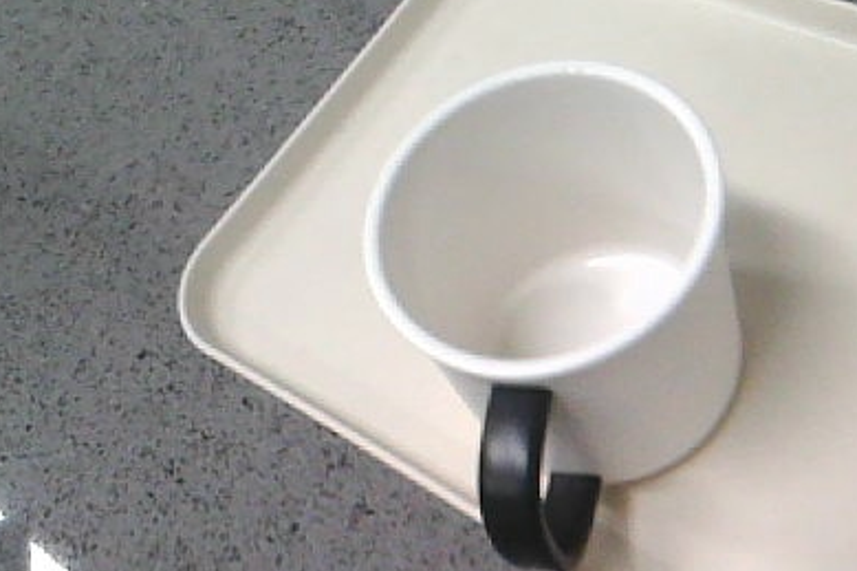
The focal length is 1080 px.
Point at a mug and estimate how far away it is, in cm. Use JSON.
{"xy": [547, 248], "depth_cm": 35.3}
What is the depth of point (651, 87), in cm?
28.3
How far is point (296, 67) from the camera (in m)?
0.45
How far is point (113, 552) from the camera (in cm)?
36.3
